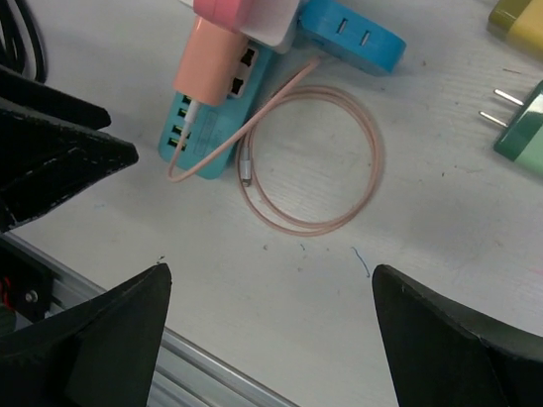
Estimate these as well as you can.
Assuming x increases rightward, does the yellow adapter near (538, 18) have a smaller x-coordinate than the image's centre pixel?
no
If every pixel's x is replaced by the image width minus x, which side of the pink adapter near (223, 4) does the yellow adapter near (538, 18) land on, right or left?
left
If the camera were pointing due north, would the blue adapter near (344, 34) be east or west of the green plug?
west
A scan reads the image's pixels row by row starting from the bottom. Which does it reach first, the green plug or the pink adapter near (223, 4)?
the green plug
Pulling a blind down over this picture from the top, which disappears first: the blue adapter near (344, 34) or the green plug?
the blue adapter
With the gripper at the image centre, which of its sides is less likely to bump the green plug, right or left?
left
